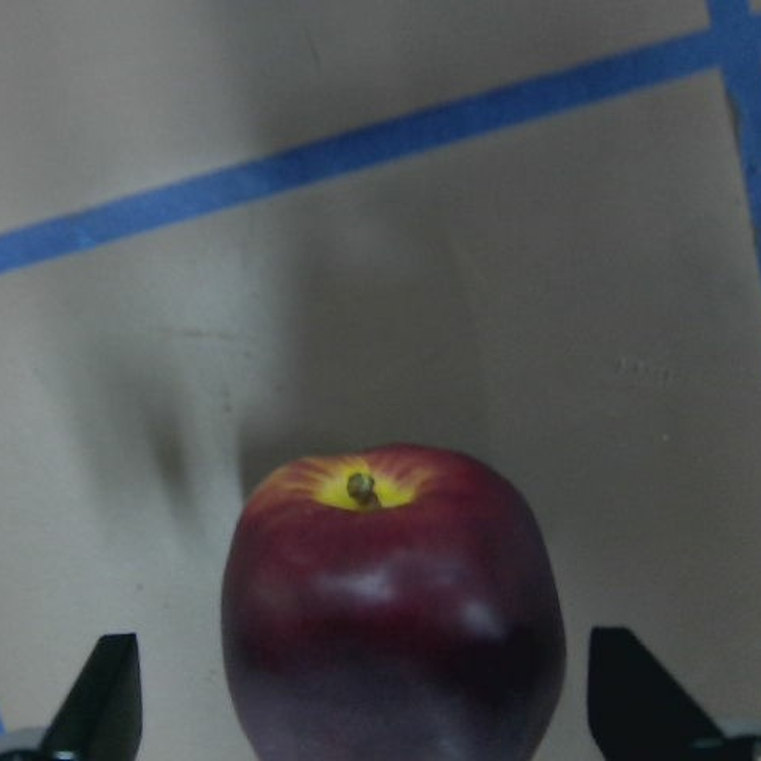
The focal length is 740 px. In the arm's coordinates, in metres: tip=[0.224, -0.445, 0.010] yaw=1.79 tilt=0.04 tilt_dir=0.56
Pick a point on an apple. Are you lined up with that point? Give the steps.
Apple: at (390, 619)
Spot straight below the gripper: (359, 647)
Error right in the picture ≈ 0.005 m
Error up in the picture ≈ 0.013 m
Picture right, in the arm's axes = (cos(yaw), sin(yaw)) = (cos(1.79), sin(1.79)) = (-0.217, 0.976)
Picture up, in the arm's axes = (-sin(yaw), cos(yaw)) = (-0.976, -0.217)
Move = error right × picture right + error up × picture up = 0.005 × (-0.217, 0.976) + 0.013 × (-0.976, -0.217) = (-0.014, 0.002) m
Target = tip + move = (0.224, -0.445) + (-0.014, 0.002) = (0.210, -0.443) m
Distance to move = √((-0.014)² + 0.002²) = 0.014 m
Lined up (within 0.02 m)? 0.014 < 0.02, so yes
